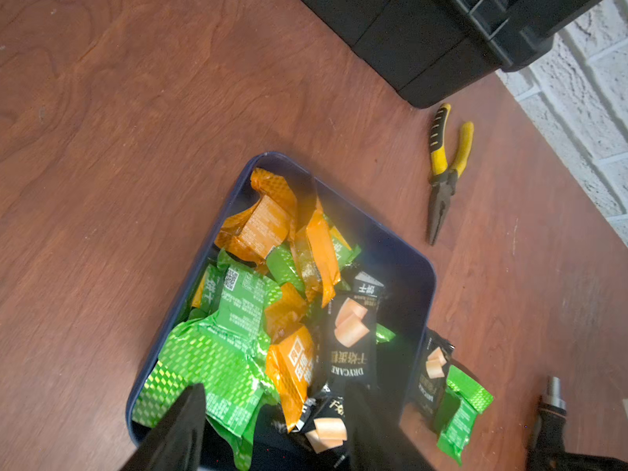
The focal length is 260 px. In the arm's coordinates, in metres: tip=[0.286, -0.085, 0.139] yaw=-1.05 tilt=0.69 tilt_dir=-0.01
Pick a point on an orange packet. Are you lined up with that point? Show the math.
Orange packet: pixel (291, 354)
Spot straight below the gripper: (230, 338)
Offset right in the image ≈ 0.046 m
Offset up in the image ≈ -0.015 m
Image right, in the arm's axes = (cos(yaw), sin(yaw)) = (cos(-1.05), sin(-1.05)) = (0.498, -0.867)
Image up, in the arm's axes = (-sin(yaw), cos(yaw)) = (0.867, 0.498)
Move = offset right * image right + offset up * image up = 0.046 * (0.498, -0.867) + (-0.015) * (0.867, 0.498) = (0.010, -0.047) m
Target = tip + move = (0.286, -0.085) + (0.010, -0.047) = (0.296, -0.132) m
Distance to move = sqrt(0.010^2 + (-0.047)^2) = 0.048 m
Lined up (within 0.02 m)? 0.048 >= 0.02, so no
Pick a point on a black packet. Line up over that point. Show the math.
Black packet: pixel (428, 389)
Spot straight below the gripper: (230, 338)
Offset right in the image ≈ 0.213 m
Offset up in the image ≈ -0.074 m
Image right, in the arm's axes = (cos(yaw), sin(yaw)) = (cos(-1.05), sin(-1.05)) = (0.498, -0.867)
Image up, in the arm's axes = (-sin(yaw), cos(yaw)) = (0.867, 0.498)
Move = offset right * image right + offset up * image up = 0.213 * (0.498, -0.867) + (-0.074) * (0.867, 0.498) = (0.042, -0.222) m
Target = tip + move = (0.286, -0.085) + (0.042, -0.222) = (0.328, -0.307) m
Distance to move = sqrt(0.042^2 + (-0.222)^2) = 0.226 m
Lined up already (within 0.02 m)? 0.226 >= 0.02, so no
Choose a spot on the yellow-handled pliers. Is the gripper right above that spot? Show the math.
Yellow-handled pliers: pixel (446, 175)
Spot straight below the gripper: (230, 338)
Offset right in the image ≈ 0.259 m
Offset up in the image ≈ 0.144 m
Image right, in the arm's axes = (cos(yaw), sin(yaw)) = (cos(-1.05), sin(-1.05)) = (0.498, -0.867)
Image up, in the arm's axes = (-sin(yaw), cos(yaw)) = (0.867, 0.498)
Move = offset right * image right + offset up * image up = 0.259 * (0.498, -0.867) + 0.144 * (0.867, 0.498) = (0.254, -0.153) m
Target = tip + move = (0.286, -0.085) + (0.254, -0.153) = (0.540, -0.238) m
Distance to move = sqrt(0.254^2 + (-0.153)^2) = 0.297 m
Lined up (within 0.02 m)? 0.297 >= 0.02, so no
